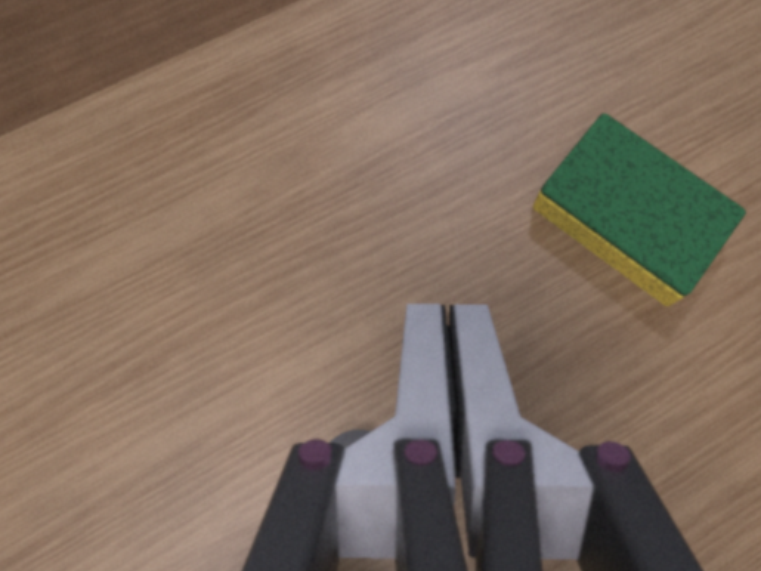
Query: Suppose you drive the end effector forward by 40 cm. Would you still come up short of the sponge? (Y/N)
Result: N
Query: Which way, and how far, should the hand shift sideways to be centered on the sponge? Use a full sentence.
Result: Laterally, the sponge lies away from the gripper tips by 11.5 cm right.
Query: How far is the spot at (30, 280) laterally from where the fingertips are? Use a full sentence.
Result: The lateral offset of the spot at (30, 280) from the gripper fingertips is 21.0 cm left.
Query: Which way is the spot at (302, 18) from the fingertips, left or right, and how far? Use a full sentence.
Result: The sideways correction needed to align the end effector with the spot at (302, 18) is 7.1 cm left.
